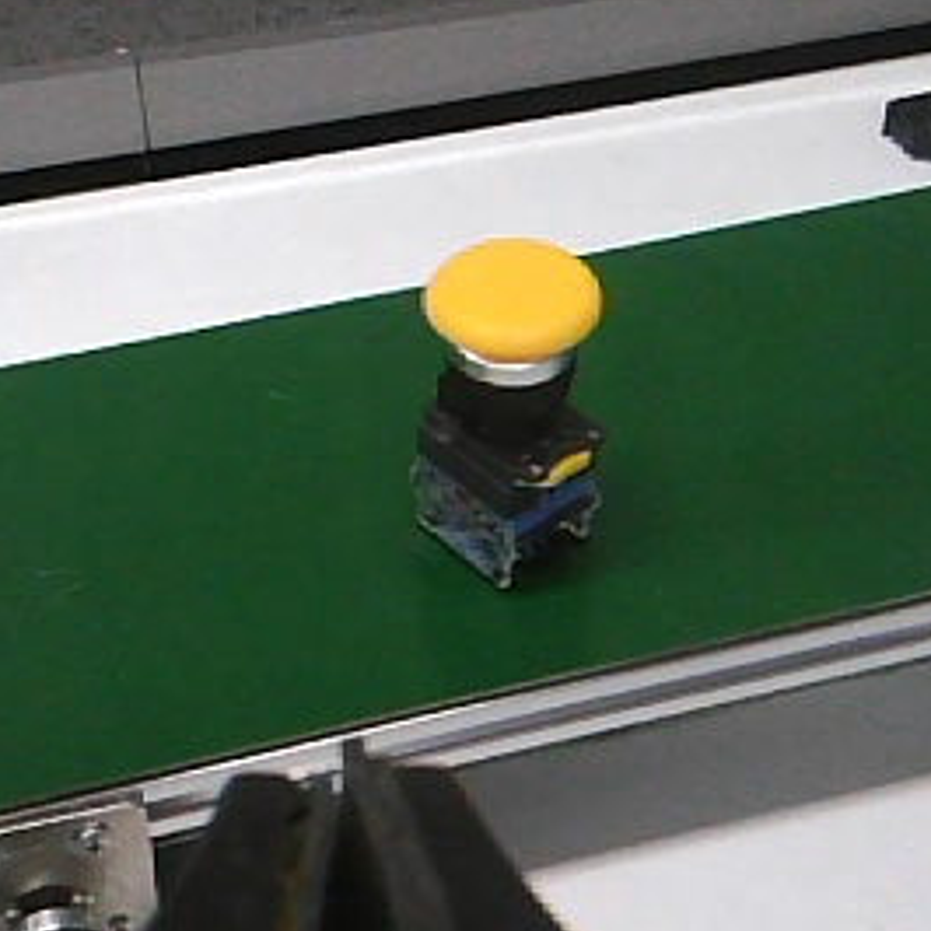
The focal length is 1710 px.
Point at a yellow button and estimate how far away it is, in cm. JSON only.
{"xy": [509, 302], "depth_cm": 36.2}
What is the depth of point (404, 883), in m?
0.100
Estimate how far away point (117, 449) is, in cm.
44.9
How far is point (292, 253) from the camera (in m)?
0.621
